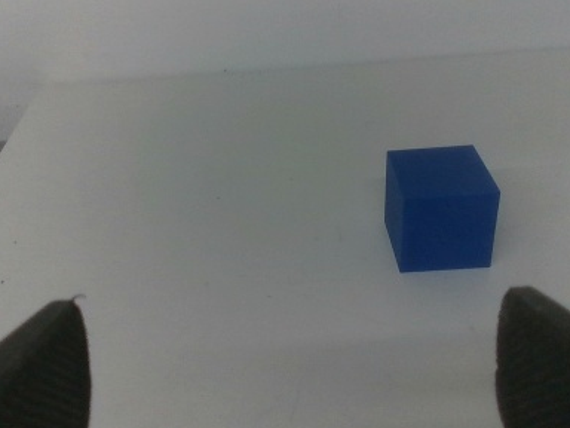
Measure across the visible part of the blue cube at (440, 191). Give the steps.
Actual size: about 6.9 cm
Endpoints: (438, 147), (445, 267)
Apparent size = sqrt((445 - 438)^2 + (267 - 147)^2) = 120 px
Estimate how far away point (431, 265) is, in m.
0.37
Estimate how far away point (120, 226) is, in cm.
42.3
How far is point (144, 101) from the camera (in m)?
0.57
